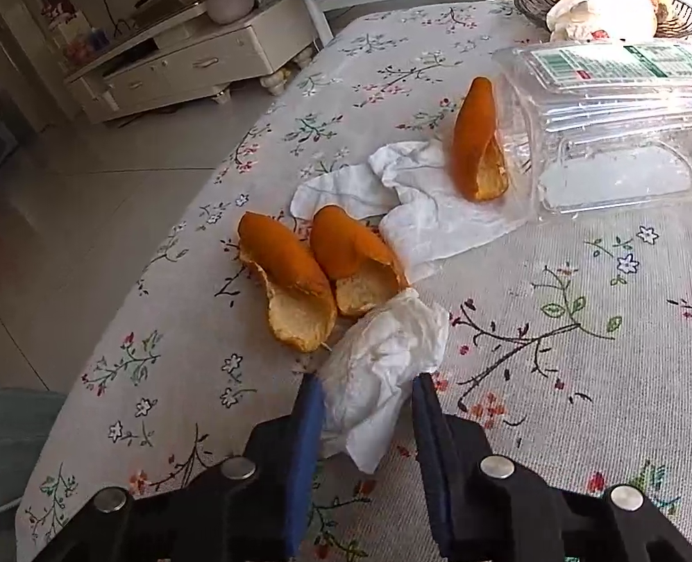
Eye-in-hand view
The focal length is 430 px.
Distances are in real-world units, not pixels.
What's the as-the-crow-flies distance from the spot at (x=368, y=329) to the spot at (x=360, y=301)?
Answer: approx. 24 mm
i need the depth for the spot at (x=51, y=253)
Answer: approx. 1409 mm
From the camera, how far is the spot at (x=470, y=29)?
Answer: approx. 286 mm
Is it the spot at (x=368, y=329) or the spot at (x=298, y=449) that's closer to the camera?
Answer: the spot at (x=298, y=449)
